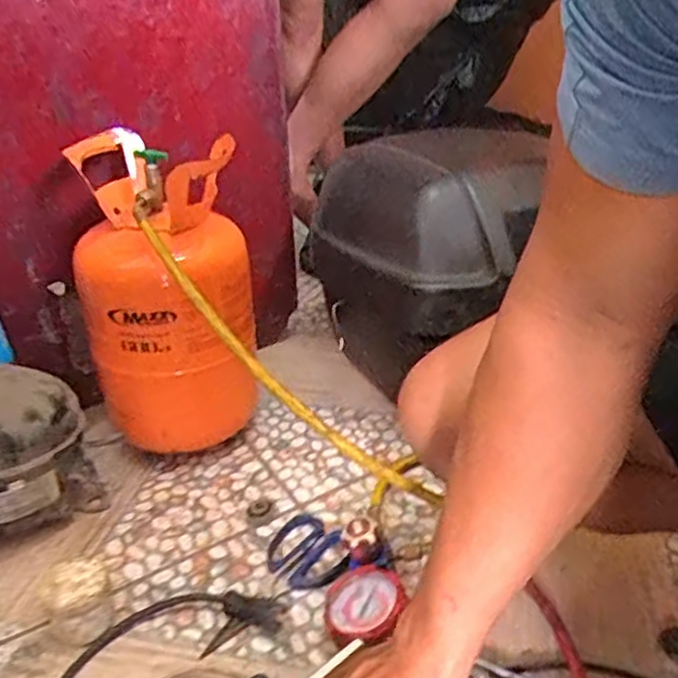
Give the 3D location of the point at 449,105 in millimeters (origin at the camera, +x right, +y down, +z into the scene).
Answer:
(237, -500, 1458)

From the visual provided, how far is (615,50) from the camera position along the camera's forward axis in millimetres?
268

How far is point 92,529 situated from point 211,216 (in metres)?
0.354

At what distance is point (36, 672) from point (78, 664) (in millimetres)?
36

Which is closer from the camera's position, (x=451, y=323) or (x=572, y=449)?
(x=572, y=449)

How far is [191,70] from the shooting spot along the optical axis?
84.6 centimetres

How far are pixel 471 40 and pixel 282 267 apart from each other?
729 millimetres

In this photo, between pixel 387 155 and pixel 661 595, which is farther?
pixel 387 155

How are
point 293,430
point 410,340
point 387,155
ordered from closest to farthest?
1. point 410,340
2. point 293,430
3. point 387,155

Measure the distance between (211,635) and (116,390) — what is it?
27.7cm

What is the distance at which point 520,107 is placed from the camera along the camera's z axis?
162.3cm

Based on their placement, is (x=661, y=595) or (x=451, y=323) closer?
(x=661, y=595)

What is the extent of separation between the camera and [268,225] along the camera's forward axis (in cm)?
97.2

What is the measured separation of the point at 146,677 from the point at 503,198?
1.928 ft

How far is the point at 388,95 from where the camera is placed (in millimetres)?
1306

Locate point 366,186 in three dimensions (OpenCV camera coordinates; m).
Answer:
(0.037, -0.205, 0.916)

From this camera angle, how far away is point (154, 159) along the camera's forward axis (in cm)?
69.6

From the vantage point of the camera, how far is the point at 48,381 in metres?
0.691

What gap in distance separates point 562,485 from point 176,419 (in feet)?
1.573

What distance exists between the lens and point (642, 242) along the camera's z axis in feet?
1.090

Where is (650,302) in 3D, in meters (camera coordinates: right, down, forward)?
(0.162, -0.019, 0.354)

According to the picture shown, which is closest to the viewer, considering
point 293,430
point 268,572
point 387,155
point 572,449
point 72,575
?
point 572,449

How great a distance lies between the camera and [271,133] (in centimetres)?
91.3
